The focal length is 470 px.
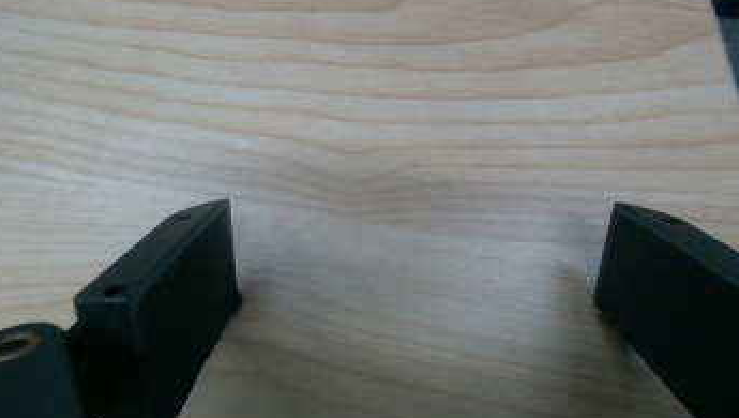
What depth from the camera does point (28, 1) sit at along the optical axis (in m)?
0.149

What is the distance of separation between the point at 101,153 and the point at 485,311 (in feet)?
0.346

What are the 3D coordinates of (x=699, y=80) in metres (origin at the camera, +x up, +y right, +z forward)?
(0.037, 0.095, 0.134)

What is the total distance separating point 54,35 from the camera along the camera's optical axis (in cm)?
14.2

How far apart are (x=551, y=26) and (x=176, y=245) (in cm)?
12.9

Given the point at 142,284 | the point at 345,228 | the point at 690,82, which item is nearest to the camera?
the point at 142,284

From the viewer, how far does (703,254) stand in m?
0.069

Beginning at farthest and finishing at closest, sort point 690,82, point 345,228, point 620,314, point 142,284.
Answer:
1. point 690,82
2. point 345,228
3. point 620,314
4. point 142,284

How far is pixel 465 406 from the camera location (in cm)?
9.4

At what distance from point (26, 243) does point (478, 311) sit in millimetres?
108

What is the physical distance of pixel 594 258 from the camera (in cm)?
10.9

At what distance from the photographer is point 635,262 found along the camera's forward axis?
81mm

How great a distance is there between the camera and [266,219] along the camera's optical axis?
0.113 meters

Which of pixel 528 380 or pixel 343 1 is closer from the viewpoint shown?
pixel 528 380

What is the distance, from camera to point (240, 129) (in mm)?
126

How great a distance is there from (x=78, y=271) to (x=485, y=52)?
0.404 ft

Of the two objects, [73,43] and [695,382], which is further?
[73,43]

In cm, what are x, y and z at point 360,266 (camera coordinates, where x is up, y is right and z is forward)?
(-1.3, -0.2, 10.8)

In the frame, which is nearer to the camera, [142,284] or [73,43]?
[142,284]

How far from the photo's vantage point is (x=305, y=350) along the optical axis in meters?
0.099

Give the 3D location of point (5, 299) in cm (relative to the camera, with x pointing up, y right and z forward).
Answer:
(-2.0, -8.3, 10.4)

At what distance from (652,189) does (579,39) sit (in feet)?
0.174
